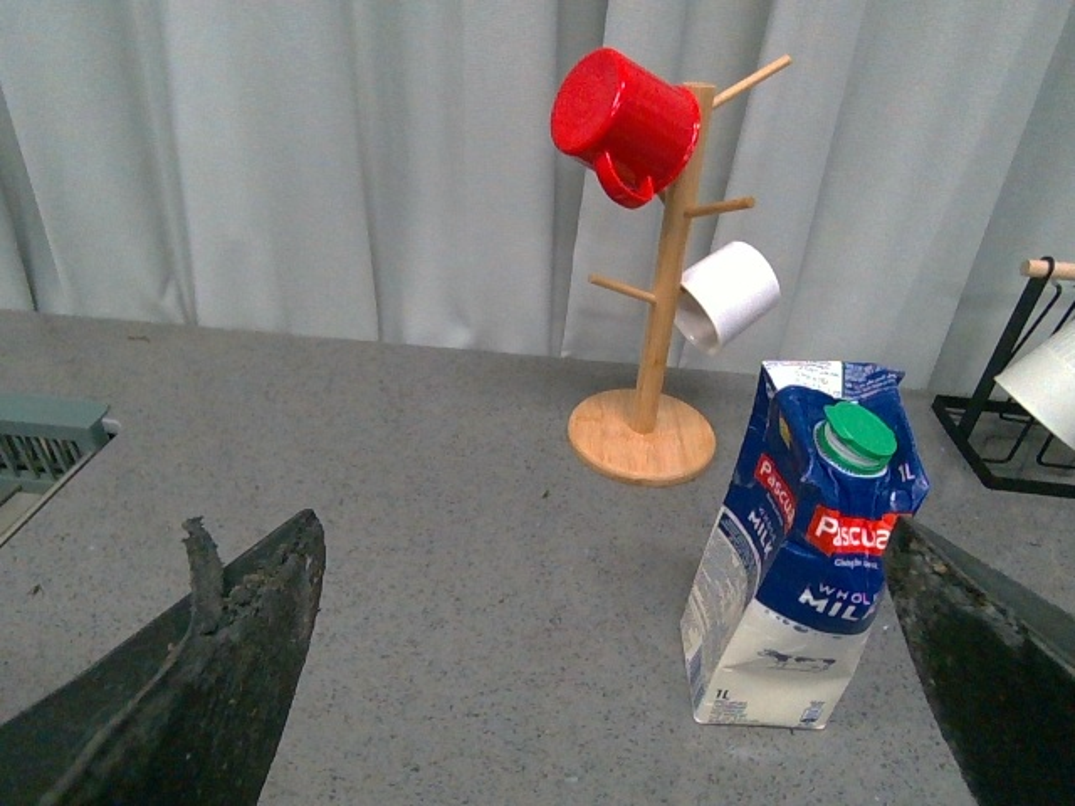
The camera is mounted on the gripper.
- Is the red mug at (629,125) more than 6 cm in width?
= Yep
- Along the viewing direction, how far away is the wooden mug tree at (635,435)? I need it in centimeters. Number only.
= 58.7
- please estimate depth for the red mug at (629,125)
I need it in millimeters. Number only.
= 400
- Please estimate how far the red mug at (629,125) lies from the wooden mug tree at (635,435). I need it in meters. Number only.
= 0.270
